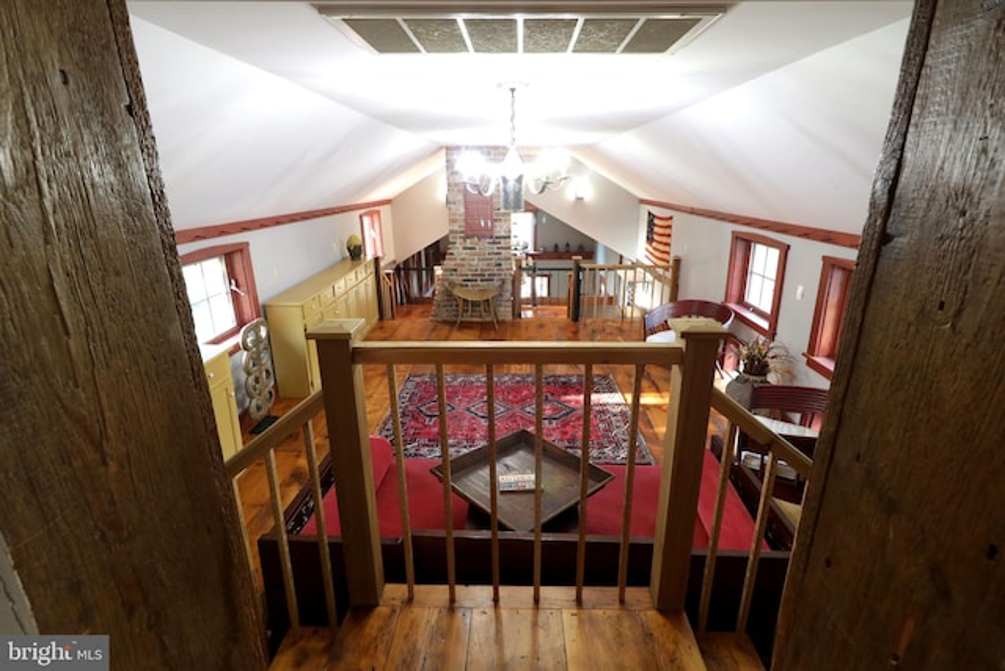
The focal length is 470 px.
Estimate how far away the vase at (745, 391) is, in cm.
361.4
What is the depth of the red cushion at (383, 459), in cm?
270.5
